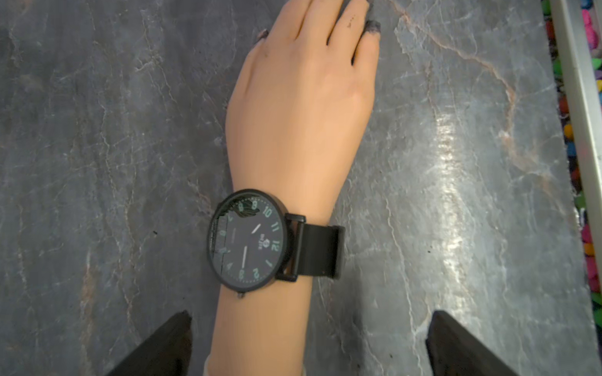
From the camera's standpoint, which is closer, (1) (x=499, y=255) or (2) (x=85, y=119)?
(1) (x=499, y=255)

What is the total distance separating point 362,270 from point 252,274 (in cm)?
7.0

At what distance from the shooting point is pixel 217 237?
12.3 cm

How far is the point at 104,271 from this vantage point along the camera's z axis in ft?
0.576

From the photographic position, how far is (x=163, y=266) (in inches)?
6.71

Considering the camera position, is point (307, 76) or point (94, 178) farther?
point (94, 178)

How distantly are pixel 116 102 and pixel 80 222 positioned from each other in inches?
3.31

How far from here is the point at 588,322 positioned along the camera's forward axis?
5.29 inches

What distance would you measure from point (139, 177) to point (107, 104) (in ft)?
0.207

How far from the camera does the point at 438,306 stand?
145 millimetres

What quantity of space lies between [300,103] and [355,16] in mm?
69

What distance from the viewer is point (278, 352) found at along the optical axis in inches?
4.64

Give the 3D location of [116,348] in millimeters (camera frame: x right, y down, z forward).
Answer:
(-115, 93, 167)

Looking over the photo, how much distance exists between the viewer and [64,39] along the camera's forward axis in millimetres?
211

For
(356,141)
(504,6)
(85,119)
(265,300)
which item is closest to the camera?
(265,300)

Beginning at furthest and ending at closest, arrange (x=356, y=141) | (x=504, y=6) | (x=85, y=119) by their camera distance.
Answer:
(x=85, y=119) → (x=504, y=6) → (x=356, y=141)

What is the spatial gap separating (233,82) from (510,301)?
209 mm

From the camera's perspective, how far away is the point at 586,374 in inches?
5.18

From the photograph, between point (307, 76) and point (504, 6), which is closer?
point (307, 76)

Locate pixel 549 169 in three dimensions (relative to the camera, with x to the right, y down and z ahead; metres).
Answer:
(0.143, -0.010, 0.147)

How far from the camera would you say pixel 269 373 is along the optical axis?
11.6 cm

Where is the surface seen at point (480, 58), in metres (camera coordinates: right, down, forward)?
(0.115, -0.077, 0.162)

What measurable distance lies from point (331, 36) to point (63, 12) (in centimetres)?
23.3
